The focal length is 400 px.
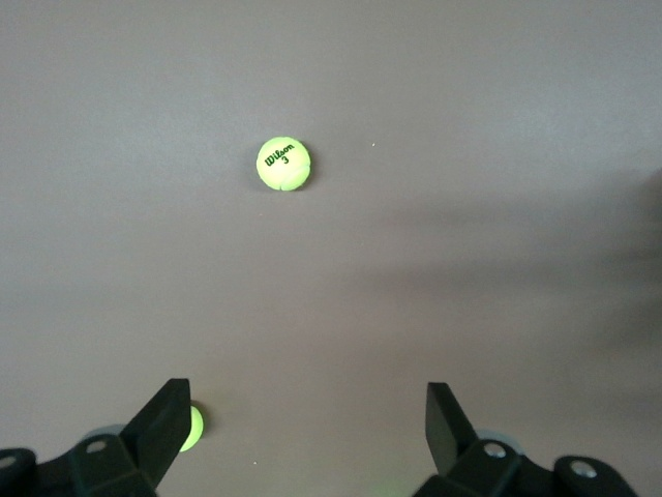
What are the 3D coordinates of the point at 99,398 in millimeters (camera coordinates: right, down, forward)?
(-368, 228, 624)

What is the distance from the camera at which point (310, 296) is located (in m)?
0.590

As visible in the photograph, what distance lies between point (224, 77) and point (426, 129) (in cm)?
27.9

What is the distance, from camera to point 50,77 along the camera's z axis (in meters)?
0.530

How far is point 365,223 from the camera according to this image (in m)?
0.568

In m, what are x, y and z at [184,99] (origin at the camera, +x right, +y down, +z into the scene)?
(-0.201, -0.205, 0.535)

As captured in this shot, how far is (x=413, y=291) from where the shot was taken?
0.588 meters

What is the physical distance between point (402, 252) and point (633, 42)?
1.325 ft

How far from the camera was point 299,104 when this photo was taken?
1.758ft

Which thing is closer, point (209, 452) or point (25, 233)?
point (25, 233)

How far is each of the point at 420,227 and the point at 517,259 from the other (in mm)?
151

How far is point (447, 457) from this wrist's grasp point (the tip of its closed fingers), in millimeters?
62

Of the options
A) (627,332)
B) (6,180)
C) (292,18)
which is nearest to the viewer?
(292,18)

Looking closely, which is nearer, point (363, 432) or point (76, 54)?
point (76, 54)

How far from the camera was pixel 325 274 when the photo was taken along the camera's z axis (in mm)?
583

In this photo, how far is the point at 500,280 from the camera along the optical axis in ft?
1.917

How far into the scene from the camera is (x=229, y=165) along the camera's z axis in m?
0.552

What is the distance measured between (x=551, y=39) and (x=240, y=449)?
0.748m

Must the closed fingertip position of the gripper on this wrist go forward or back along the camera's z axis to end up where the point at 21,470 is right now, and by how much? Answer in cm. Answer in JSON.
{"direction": "back", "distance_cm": 6.9}

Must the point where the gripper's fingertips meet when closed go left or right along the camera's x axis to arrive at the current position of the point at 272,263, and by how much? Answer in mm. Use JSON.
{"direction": "left", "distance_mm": 79}

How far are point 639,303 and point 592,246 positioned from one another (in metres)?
0.119

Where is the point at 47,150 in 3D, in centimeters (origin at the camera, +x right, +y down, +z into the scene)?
(-39.7, -14.1, 54.9)

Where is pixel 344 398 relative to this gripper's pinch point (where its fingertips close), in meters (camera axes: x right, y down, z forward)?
(0.027, 0.163, 0.458)

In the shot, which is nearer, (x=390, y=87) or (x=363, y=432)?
(x=390, y=87)

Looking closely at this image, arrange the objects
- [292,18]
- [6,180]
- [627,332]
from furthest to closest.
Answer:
[627,332] > [6,180] > [292,18]

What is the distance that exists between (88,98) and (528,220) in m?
0.628

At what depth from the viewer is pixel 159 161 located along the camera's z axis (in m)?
0.551
